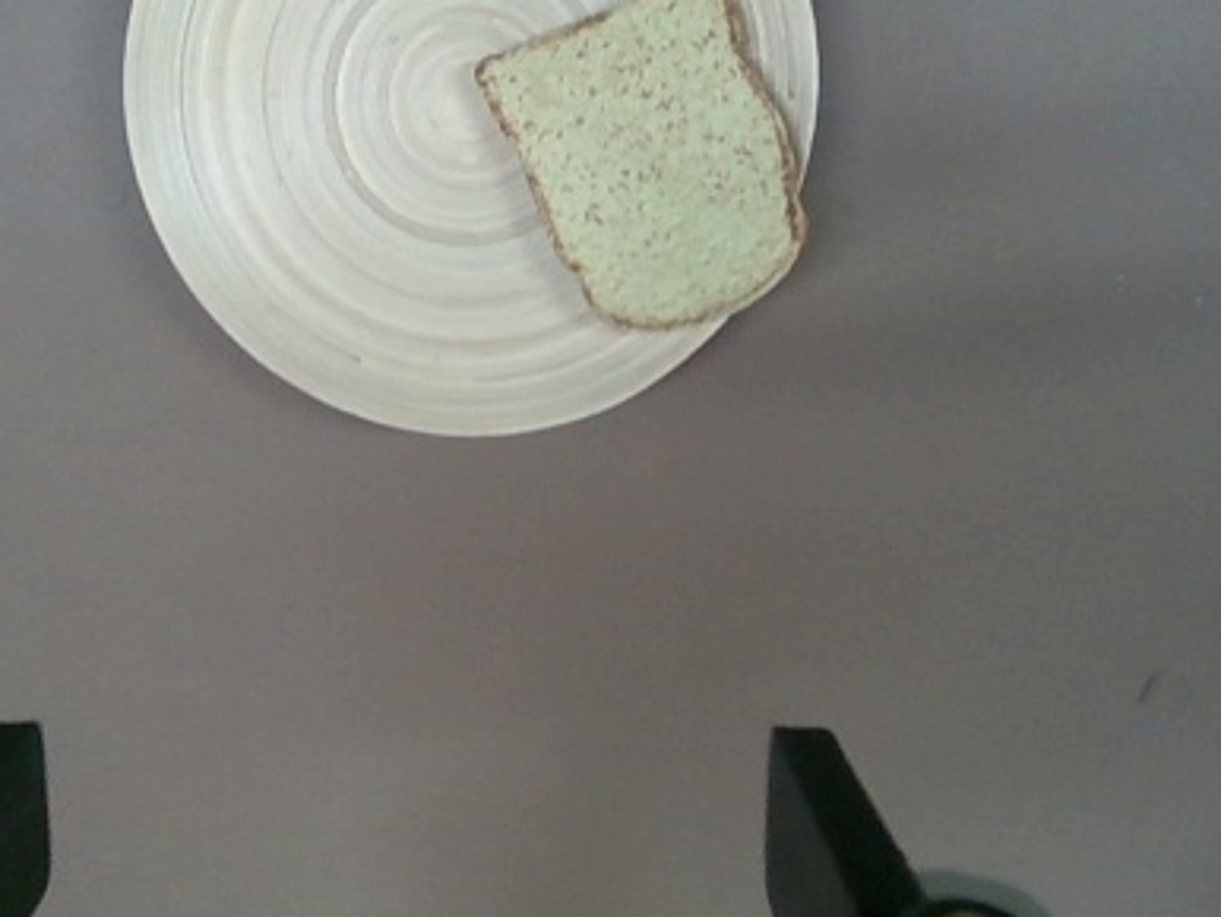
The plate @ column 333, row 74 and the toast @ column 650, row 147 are 5.9 inches apart.
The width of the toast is 4.4 inches.
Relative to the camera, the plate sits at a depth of 22.2 inches.
